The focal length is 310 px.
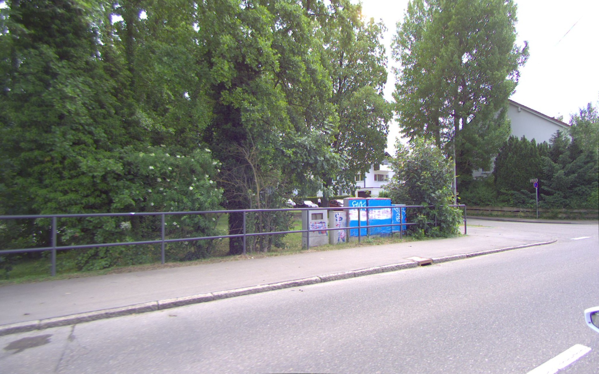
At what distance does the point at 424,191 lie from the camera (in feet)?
38.1

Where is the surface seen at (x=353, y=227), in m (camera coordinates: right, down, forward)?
(1.71, 1.23, 10.29)

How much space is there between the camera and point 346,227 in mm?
10203

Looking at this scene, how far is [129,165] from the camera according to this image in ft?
24.9

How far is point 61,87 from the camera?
597cm

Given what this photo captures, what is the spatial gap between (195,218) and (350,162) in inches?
885

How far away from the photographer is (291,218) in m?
9.56

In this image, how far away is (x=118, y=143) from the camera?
8021 mm

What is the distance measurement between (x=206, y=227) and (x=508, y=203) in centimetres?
2512

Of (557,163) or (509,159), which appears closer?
(557,163)

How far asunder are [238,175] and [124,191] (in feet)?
10.1

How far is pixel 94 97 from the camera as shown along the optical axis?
23.5ft

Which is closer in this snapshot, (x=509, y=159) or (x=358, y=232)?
(x=358, y=232)

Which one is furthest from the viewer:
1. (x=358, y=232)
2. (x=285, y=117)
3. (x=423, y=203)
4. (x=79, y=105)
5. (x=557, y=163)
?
(x=557, y=163)

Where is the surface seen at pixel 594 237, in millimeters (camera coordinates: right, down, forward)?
(10430, 1668, 10948)

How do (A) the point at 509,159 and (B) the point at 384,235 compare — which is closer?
(B) the point at 384,235

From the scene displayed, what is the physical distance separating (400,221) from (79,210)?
934 centimetres

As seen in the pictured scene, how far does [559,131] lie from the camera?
2453cm

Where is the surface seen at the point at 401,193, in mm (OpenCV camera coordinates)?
(4097, 169, 12553)

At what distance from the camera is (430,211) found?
38.3 feet

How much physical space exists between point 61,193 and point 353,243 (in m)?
7.52

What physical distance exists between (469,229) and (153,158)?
41.3 feet

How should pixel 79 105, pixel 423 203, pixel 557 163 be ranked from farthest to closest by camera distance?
pixel 557 163 → pixel 423 203 → pixel 79 105
